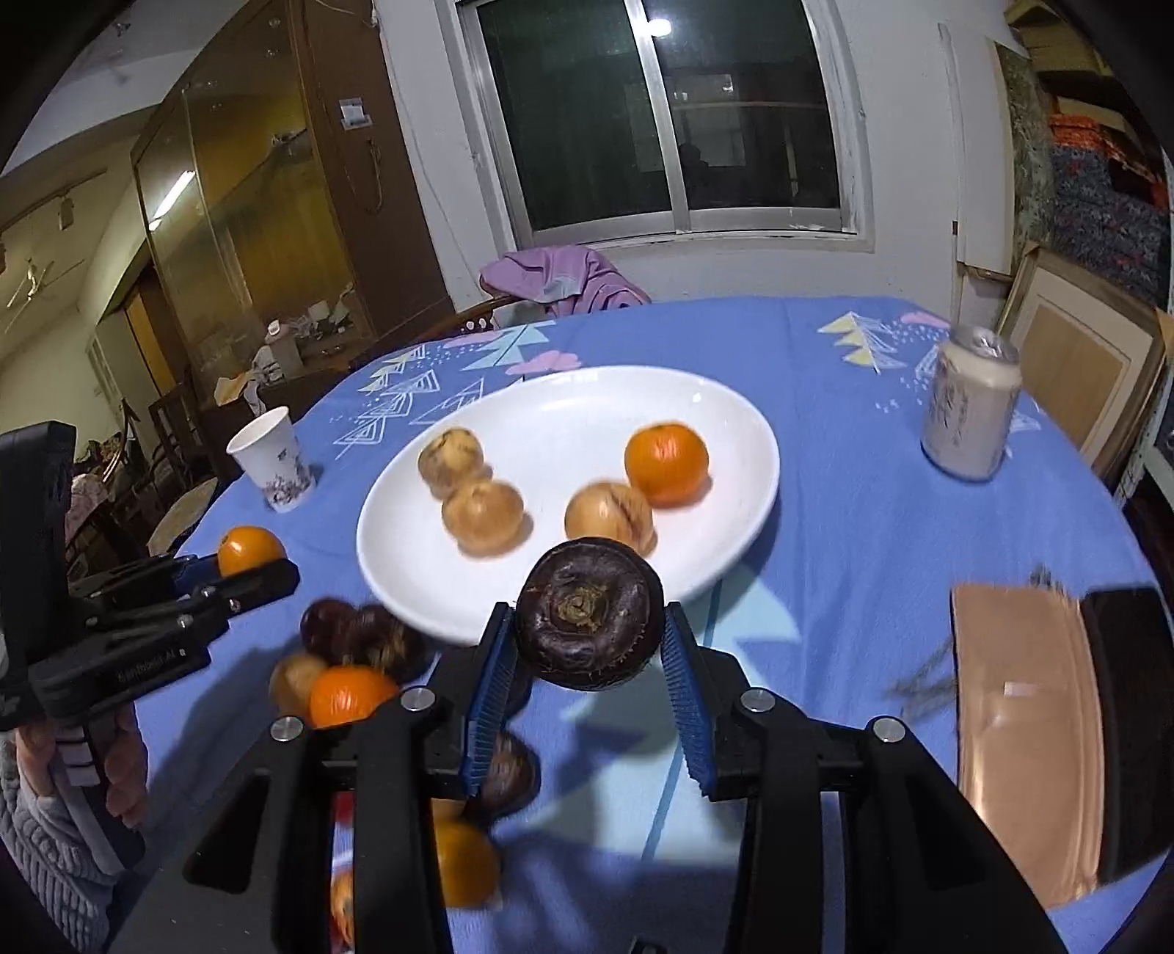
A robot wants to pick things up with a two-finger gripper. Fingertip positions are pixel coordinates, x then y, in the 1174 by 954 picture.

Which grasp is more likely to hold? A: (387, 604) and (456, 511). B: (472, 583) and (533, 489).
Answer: B

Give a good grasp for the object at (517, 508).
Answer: [[442, 544], [533, 503]]

